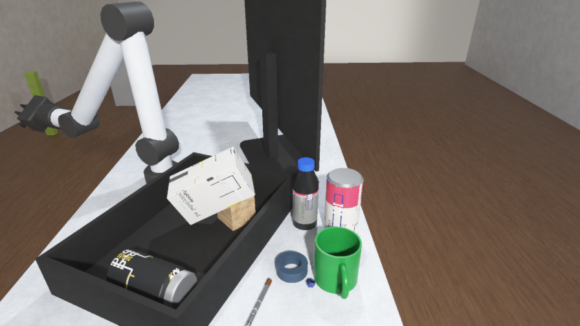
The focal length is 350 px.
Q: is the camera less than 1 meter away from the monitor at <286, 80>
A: Yes
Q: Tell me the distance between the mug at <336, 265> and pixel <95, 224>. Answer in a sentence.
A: The mug at <336, 265> and pixel <95, 224> are 0.408 meters apart.
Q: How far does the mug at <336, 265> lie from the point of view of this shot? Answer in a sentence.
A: The picture puts the mug at <336, 265> at a depth of 0.524 meters.
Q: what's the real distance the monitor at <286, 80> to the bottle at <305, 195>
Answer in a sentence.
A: In the real scene, the monitor at <286, 80> and the bottle at <305, 195> are separated by 0.280 meters, point to point.
